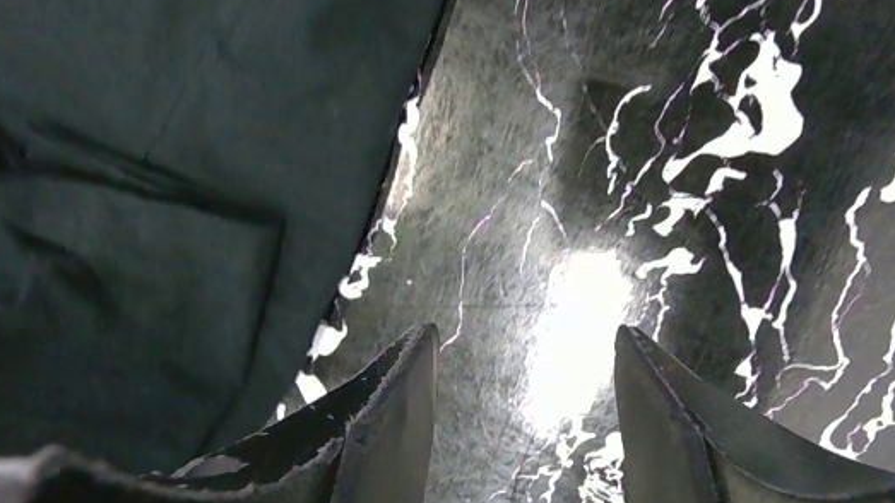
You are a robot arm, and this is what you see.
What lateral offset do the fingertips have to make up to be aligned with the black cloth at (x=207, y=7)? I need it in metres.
left by 0.127
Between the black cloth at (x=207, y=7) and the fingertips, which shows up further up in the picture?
the black cloth at (x=207, y=7)
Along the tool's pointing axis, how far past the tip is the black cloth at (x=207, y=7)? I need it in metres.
0.165
